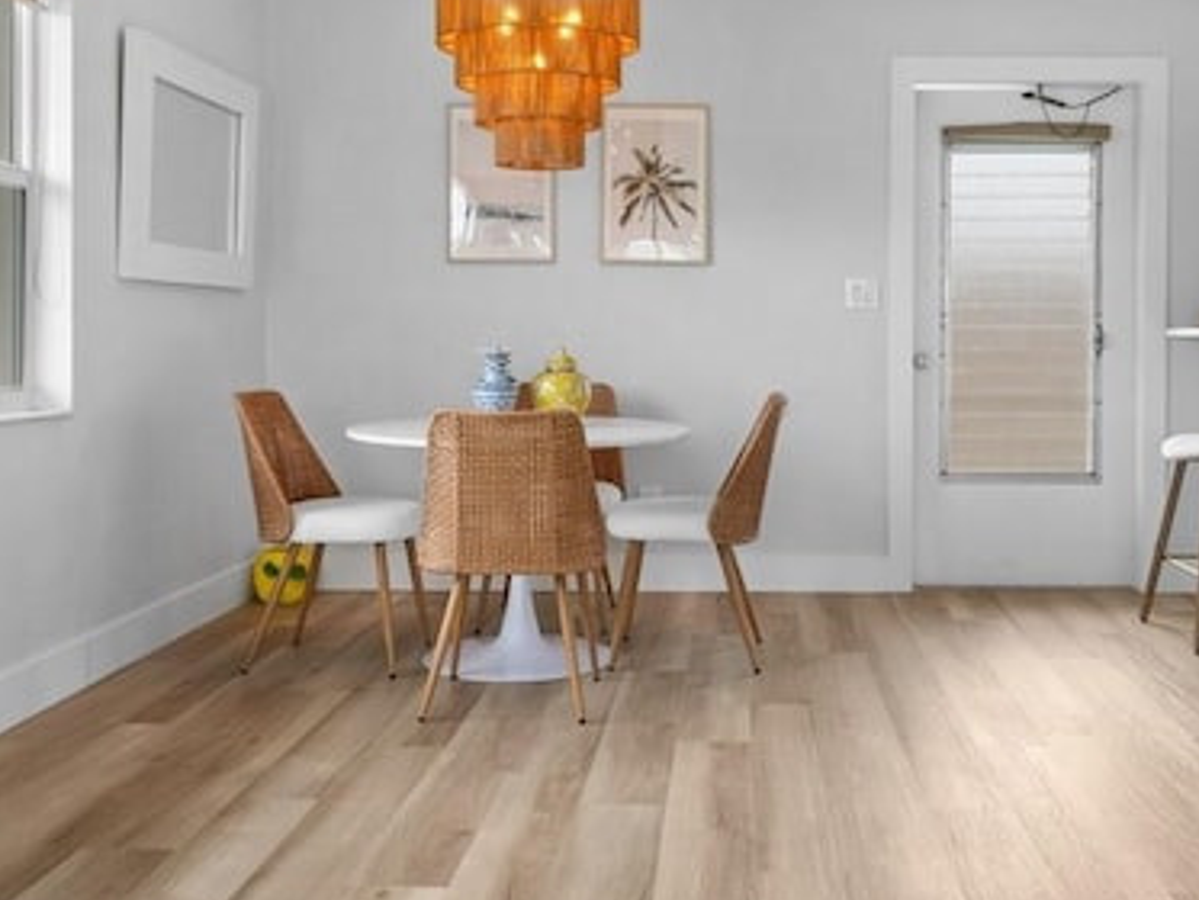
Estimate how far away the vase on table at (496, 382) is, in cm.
419.9
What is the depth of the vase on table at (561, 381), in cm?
424.6
